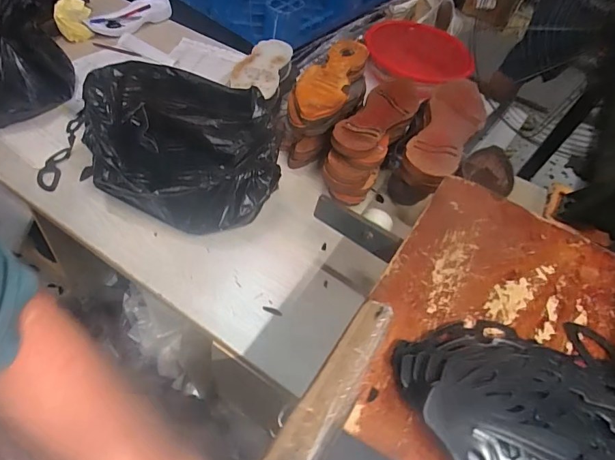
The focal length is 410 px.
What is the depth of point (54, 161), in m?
0.840
